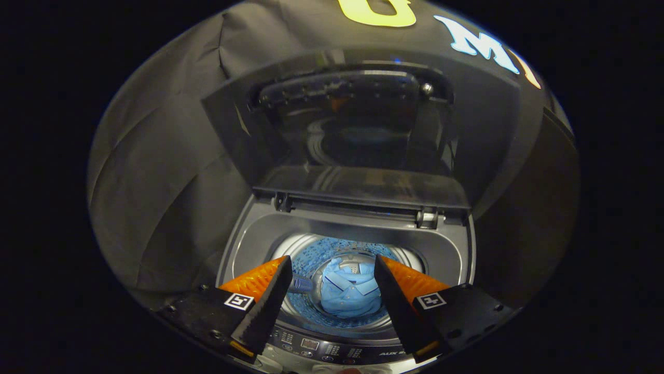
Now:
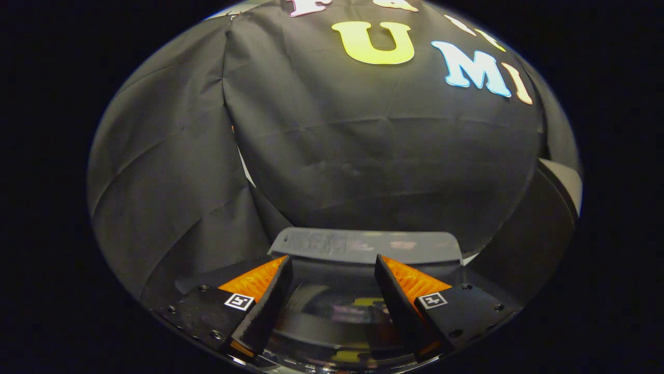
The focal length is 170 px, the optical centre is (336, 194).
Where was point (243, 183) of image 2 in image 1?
[239, 136]
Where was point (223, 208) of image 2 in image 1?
[219, 162]
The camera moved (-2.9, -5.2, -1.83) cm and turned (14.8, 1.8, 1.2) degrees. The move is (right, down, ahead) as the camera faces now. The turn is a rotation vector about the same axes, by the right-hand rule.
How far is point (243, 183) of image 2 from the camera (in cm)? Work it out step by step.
In image 1: (239, 136)
Lens distortion: too large to triangulate
Estimated depth ≈ 59.9 cm
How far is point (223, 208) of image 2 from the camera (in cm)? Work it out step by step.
In image 1: (219, 162)
Lens distortion: too large to triangulate
Estimated depth ≈ 53.9 cm
